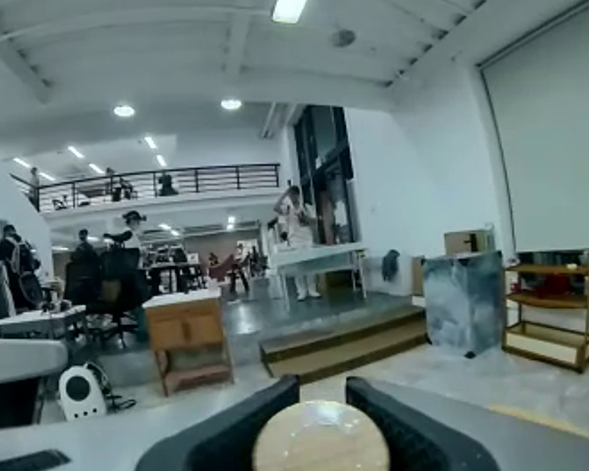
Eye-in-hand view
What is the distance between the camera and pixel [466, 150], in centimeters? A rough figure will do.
about 223 cm
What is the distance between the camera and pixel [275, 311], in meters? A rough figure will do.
about 3.44 m
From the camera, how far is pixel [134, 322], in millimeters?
about 2768 mm
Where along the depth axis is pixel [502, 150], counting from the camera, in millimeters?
about 2014 mm
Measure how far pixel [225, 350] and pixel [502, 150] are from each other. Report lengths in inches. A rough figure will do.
about 122 in
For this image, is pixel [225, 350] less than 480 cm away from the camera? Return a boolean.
true
